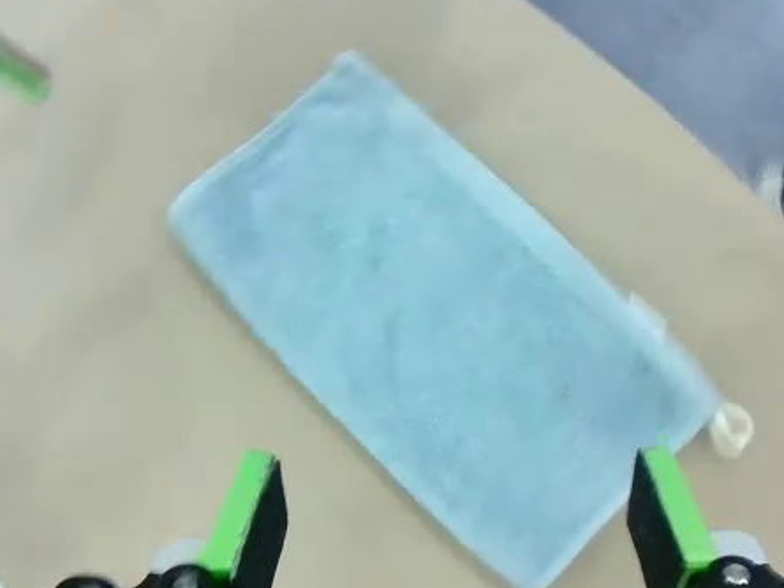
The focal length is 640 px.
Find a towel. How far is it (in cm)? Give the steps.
Pixel: (432, 319)
Opposite edges: (337, 417), (536, 213)
Span in pixels = sqrt((536 - 337)**2 + (417 - 213)**2) = 285 px
Physical span ~ 17.8 cm
Distance = focal length * physical span / span in pixels = 640 * 17.8 / 285 = 40.0 cm
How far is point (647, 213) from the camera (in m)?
0.399
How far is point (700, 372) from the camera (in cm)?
37.7
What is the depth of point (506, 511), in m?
0.368
